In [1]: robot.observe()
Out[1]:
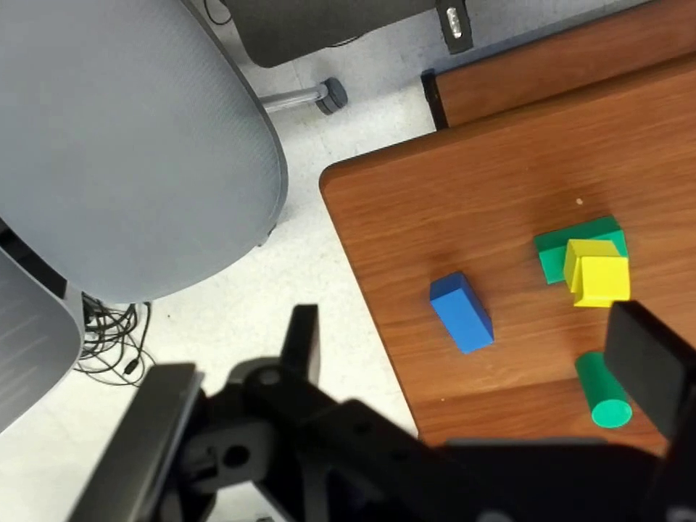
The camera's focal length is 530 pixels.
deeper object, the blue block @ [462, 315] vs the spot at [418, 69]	spot at [418, 69]
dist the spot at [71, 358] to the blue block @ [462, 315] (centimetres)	70
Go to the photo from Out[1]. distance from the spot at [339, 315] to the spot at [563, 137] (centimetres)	117
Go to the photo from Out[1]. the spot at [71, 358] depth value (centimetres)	87
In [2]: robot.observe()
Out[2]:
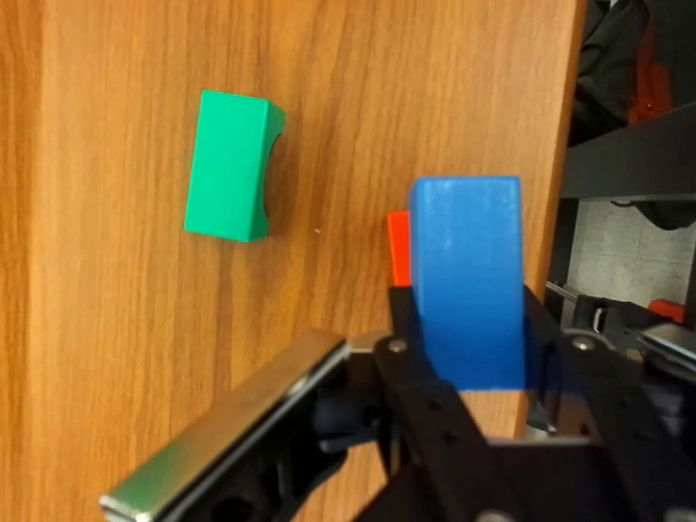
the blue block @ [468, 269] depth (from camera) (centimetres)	15
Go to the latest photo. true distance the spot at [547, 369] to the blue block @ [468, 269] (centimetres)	4
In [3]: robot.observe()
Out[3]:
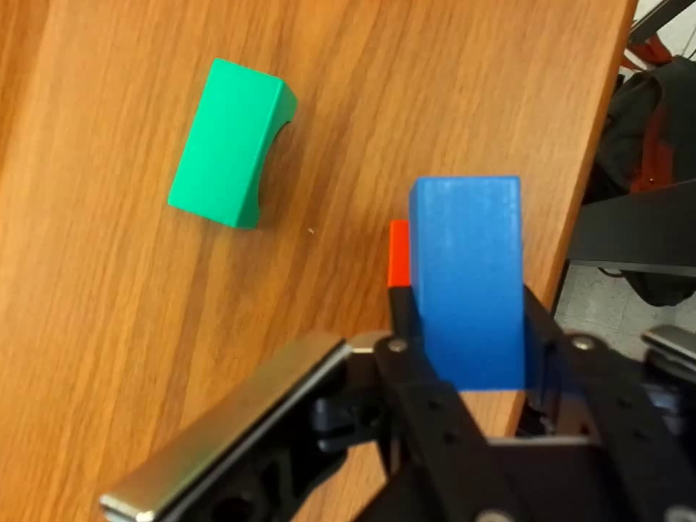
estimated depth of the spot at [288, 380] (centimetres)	11
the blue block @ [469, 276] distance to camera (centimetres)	15
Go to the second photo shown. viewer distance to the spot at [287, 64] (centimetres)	25
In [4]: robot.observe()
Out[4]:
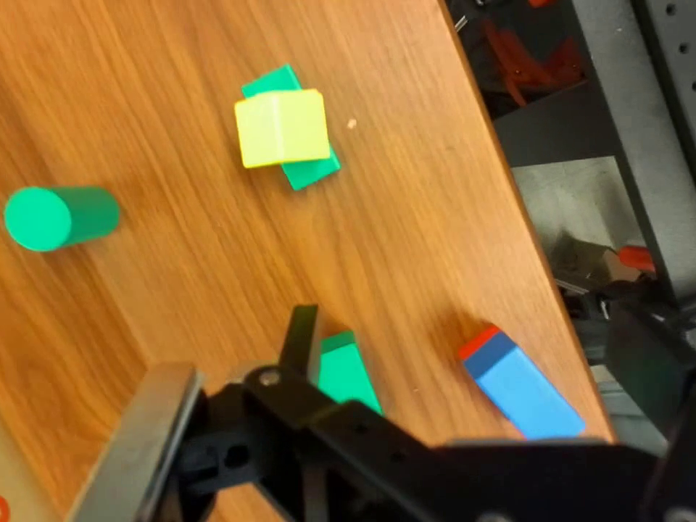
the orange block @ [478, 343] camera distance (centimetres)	32
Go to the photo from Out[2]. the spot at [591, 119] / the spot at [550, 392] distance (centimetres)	82
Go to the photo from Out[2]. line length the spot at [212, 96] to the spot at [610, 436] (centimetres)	20
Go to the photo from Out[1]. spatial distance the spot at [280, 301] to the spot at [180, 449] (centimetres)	144
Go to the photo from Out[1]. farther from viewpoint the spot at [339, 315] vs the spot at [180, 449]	spot at [339, 315]
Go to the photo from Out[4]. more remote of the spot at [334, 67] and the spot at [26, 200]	spot at [334, 67]
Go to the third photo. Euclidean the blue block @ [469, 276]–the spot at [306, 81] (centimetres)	13
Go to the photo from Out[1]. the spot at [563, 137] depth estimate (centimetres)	38
